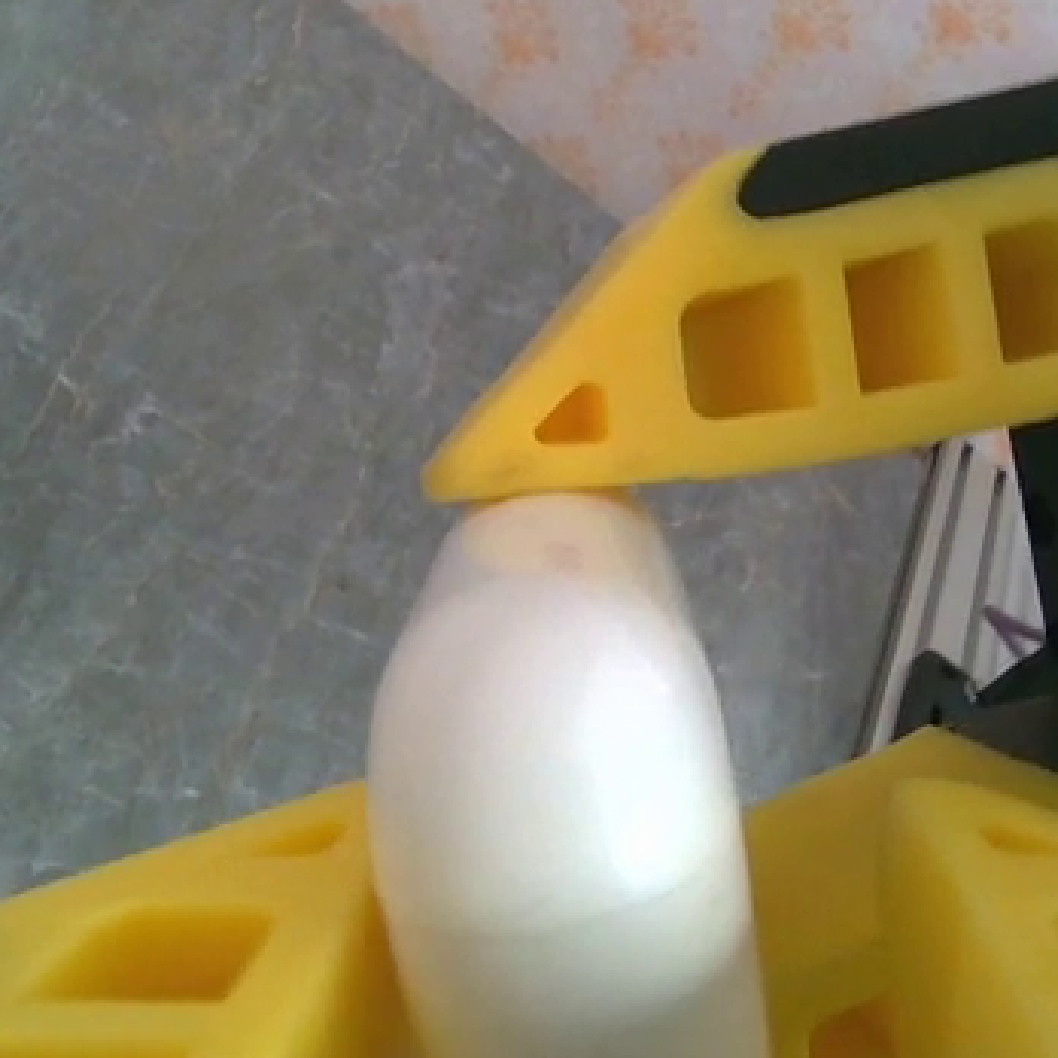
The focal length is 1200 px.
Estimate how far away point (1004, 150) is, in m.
0.09
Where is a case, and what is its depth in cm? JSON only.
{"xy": [567, 843], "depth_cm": 6.2}
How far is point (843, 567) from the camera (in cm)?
65.1
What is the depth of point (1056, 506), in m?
0.15
